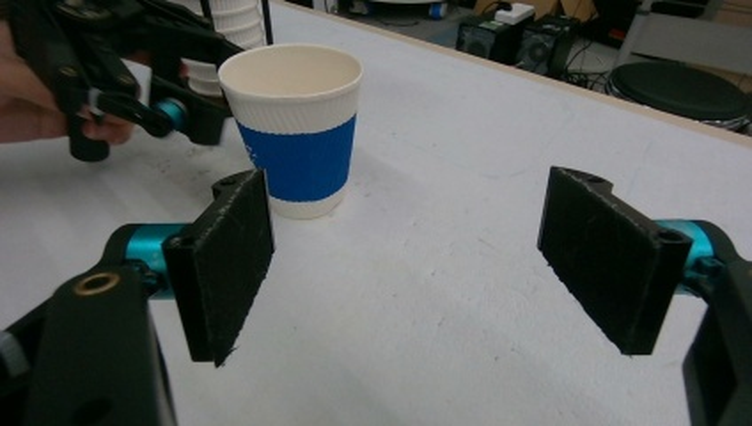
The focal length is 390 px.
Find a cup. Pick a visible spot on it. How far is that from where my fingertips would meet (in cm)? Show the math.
Where the fingertips would meet: at (406, 235), depth ≈ 11.2 cm
Cup: at (291, 84), depth ≈ 25.0 cm
Ahead = object depth − fingertip depth = 25.0 − 11.2 = 13.8 cm
Right of the fingertips ≈ -6.3 cm
Down from the fingertips ≈ -9.0 cm
Distance = √(ahead² + right² + down²) = √(13.8² + (-6.3)² + (-9.0)²) = 17.6 cm
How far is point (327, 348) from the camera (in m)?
0.189
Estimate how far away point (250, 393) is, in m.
0.172
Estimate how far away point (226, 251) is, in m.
0.082
